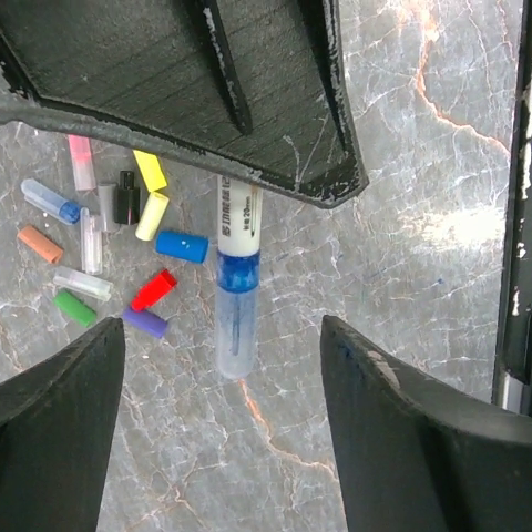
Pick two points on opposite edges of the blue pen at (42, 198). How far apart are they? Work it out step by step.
True size ≈ 4.5 cm
Edge pixels: (21, 186), (79, 218)
Apparent size = √((79 − 21)² + (218 − 186)²) = 66 px
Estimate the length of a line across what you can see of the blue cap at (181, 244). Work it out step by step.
True size ≈ 3.3 cm
Edge pixels: (156, 238), (206, 251)
Apparent size = √((206 − 156)² + (251 − 238)²) = 52 px
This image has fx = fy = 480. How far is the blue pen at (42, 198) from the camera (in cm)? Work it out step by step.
Distance = focal length × true size / apparent size = 480 × 4.5 / 66 = 32.7 cm
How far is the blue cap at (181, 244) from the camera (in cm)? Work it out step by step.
Distance = focal length × true size / apparent size = 480 × 3.3 / 52 = 30.5 cm
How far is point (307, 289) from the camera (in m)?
0.305
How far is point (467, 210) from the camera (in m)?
0.272
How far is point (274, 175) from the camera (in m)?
0.111
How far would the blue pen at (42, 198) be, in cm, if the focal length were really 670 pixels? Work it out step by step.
Distance = focal length × true size / apparent size = 670 × 4.5 / 66 = 45.7 cm
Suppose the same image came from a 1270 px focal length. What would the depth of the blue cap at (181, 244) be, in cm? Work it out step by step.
Distance = focal length × true size / apparent size = 1270 × 3.3 / 52 = 80.6 cm
